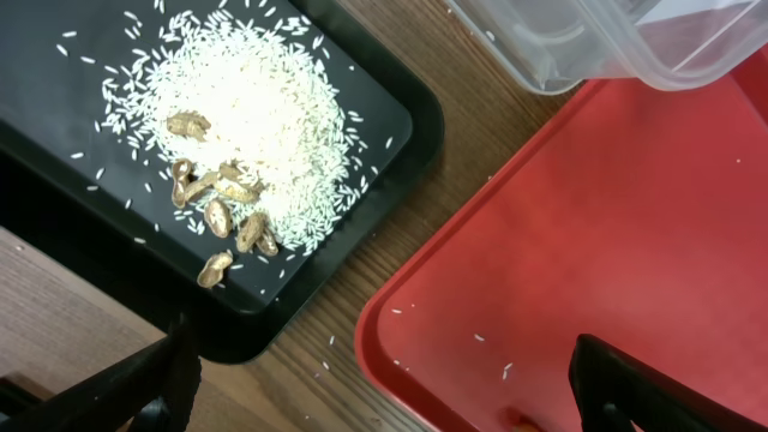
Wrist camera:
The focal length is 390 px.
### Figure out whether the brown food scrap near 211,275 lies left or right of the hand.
left

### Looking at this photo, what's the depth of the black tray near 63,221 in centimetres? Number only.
22

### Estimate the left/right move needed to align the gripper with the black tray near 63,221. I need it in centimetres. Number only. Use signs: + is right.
-18

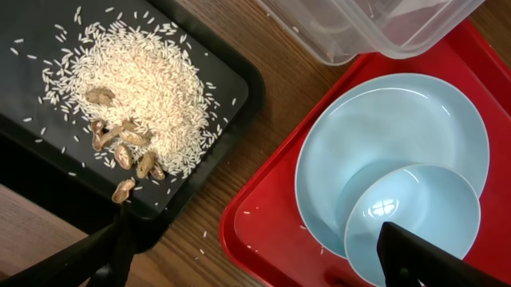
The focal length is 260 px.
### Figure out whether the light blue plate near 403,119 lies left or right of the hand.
right

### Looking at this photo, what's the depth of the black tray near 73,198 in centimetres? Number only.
22

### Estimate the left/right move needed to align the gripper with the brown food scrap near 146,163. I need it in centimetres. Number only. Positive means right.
-10

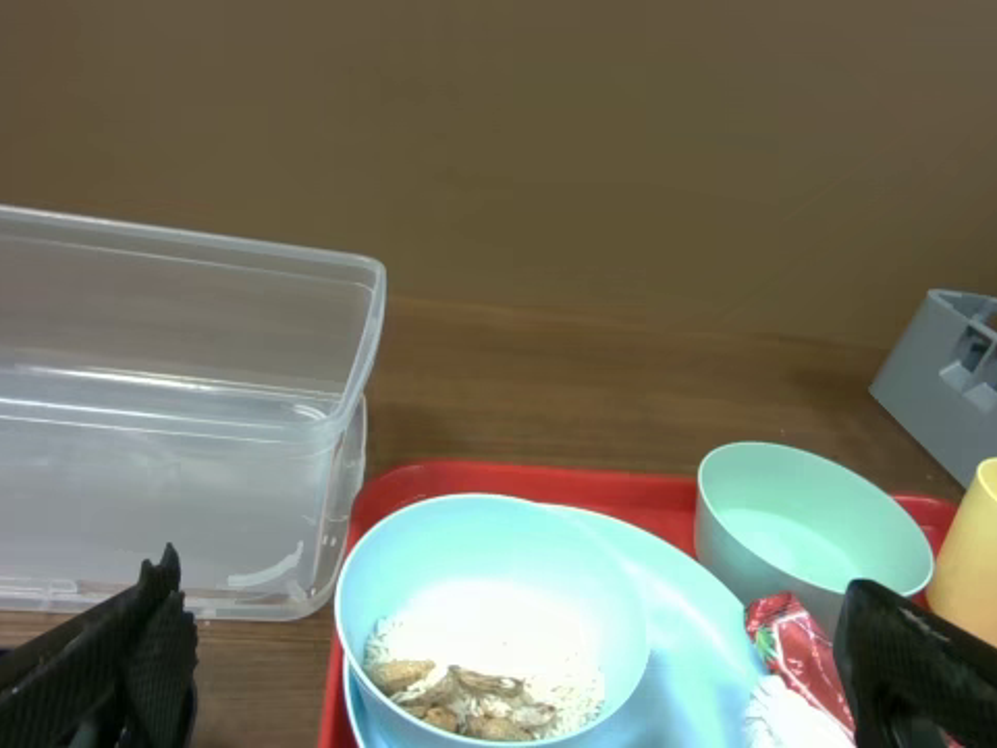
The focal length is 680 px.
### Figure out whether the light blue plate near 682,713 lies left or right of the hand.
right

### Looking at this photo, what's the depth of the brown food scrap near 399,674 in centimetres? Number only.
26

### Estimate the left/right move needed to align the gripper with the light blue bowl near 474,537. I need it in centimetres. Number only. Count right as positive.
-2

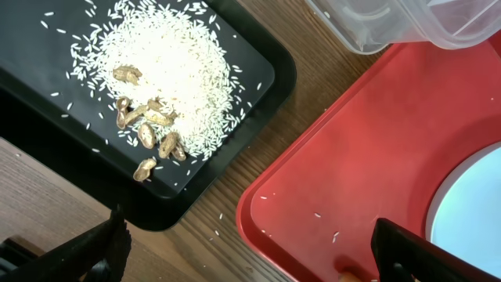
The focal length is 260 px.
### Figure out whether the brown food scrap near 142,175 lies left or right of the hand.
left

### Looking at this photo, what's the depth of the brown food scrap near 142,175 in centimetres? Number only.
24

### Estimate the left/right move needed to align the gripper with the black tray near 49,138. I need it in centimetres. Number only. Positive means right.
-17

